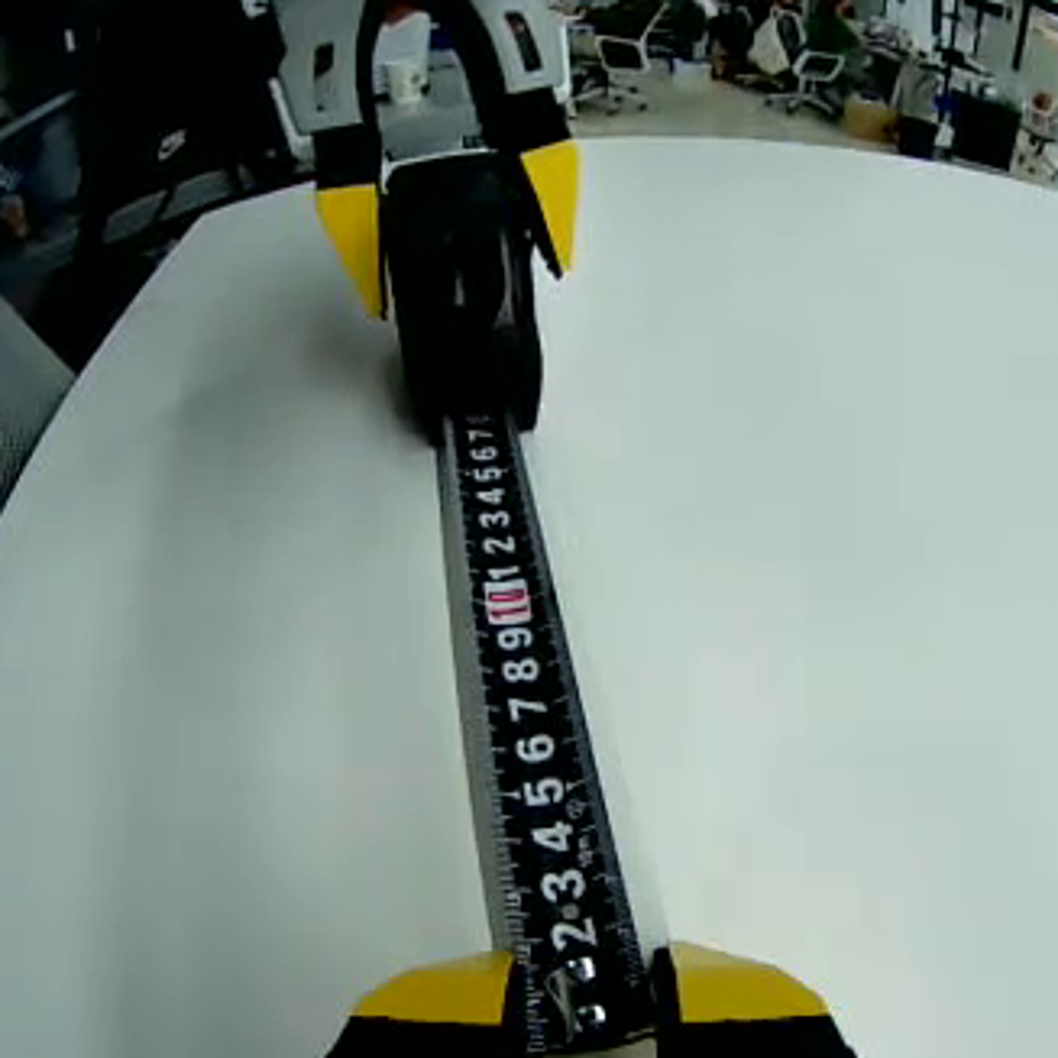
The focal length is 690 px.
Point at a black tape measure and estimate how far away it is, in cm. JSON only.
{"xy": [548, 842], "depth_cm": 12.8}
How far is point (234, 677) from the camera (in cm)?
17.0
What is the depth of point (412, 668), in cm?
17.1
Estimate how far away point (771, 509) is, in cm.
20.1
